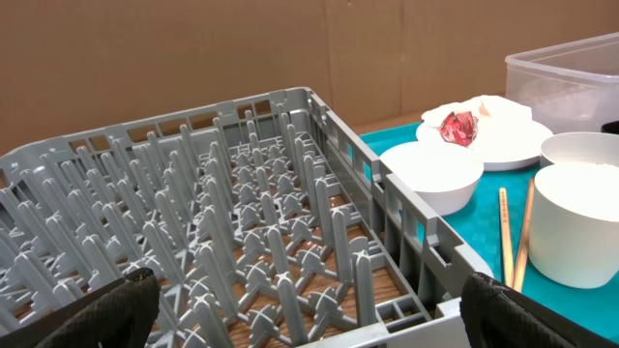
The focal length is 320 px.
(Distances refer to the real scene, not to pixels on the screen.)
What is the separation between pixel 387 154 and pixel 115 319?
1.197ft

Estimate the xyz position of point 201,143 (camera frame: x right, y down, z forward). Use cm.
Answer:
(-19.5, -5.6, 56.1)

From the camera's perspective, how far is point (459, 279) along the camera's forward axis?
0.635 feet

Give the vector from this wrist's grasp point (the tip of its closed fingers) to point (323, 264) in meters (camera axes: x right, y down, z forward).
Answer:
(0.013, 0.052, 0.206)

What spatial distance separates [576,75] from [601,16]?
0.395 metres

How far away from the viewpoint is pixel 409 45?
1.951ft

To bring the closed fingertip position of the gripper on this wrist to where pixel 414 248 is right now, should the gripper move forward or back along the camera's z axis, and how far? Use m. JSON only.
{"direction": "forward", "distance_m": 0.152}

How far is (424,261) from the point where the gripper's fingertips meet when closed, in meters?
0.169

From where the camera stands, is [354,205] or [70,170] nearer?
[354,205]

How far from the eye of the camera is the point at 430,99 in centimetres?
65.7

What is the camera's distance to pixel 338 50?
22.43 inches

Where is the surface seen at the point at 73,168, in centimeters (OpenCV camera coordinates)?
(-37.3, -1.0, 49.0)

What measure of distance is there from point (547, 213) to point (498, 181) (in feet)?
0.554

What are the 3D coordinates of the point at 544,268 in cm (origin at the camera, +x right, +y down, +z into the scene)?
(20.5, 8.2, 27.3)

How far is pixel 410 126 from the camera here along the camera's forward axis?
56.3 cm

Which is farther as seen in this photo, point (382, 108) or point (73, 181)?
point (382, 108)

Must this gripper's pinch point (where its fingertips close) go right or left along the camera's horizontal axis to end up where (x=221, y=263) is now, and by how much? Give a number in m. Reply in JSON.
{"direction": "left", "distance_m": 0.086}

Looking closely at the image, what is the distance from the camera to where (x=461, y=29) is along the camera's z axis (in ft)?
1.972

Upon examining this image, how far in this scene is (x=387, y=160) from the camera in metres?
0.398

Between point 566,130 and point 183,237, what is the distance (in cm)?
55.6

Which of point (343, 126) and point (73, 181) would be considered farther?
point (73, 181)

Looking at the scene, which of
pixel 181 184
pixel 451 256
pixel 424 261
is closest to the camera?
pixel 451 256

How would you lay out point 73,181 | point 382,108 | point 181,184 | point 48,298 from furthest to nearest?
point 382,108 > point 73,181 > point 181,184 > point 48,298

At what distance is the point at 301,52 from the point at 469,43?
1.116 feet

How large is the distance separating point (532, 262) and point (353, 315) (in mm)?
174

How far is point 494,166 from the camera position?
416mm

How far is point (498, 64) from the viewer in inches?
25.78
